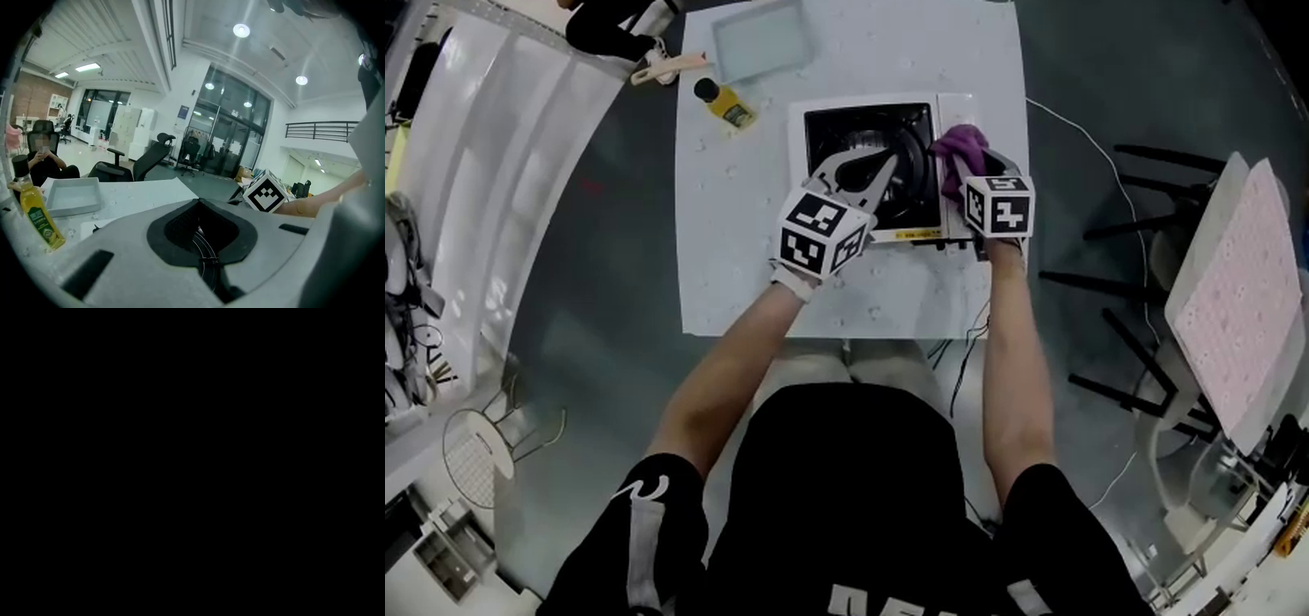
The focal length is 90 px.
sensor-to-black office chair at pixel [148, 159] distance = 98cm.
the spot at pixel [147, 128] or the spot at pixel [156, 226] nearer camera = The spot at pixel [156, 226].
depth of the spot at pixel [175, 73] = 268cm.
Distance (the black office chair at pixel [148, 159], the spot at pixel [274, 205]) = 111cm.
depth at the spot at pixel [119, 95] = 273cm.
